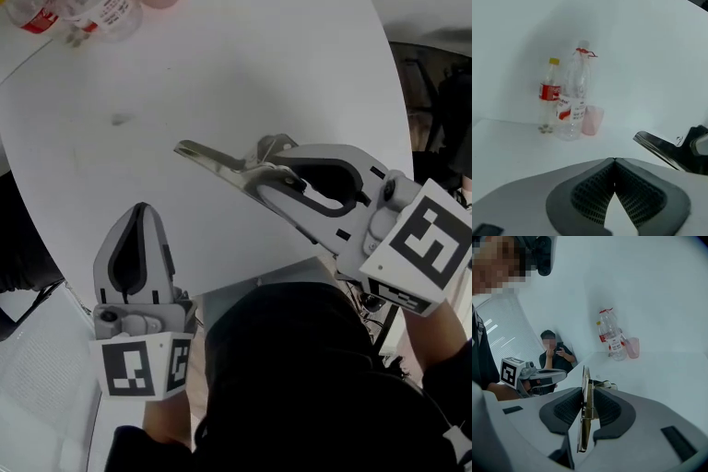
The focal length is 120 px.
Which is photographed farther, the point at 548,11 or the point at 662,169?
the point at 548,11

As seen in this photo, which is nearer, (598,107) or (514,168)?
(514,168)

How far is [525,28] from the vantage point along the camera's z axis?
28.4 centimetres

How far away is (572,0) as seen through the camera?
10.46 inches

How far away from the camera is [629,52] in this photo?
15.16 inches

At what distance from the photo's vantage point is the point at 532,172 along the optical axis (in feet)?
0.871

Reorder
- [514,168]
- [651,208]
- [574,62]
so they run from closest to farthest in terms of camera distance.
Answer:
[651,208] → [514,168] → [574,62]

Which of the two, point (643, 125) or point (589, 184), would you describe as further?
point (643, 125)

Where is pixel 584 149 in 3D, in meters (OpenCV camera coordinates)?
(-0.017, 0.100, 0.375)

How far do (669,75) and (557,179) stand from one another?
2.052 feet

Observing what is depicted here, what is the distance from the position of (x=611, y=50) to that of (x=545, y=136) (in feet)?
1.213

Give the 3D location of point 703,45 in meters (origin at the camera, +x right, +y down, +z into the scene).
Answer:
(0.675, -0.432, 0.433)

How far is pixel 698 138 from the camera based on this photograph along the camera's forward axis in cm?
12.7

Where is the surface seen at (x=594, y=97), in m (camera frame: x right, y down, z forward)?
(0.015, -0.075, 0.445)

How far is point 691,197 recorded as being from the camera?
4.0 cm

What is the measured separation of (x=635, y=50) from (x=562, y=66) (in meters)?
0.280

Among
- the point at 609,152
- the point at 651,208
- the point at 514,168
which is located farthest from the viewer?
the point at 609,152

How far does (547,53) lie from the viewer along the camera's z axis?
1.101 ft

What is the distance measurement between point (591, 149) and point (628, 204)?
0.300m

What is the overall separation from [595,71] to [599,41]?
0.335ft

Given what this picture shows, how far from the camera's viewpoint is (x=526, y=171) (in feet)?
0.869

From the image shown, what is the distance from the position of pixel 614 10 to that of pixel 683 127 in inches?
33.92

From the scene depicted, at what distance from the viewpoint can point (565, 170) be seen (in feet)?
0.290
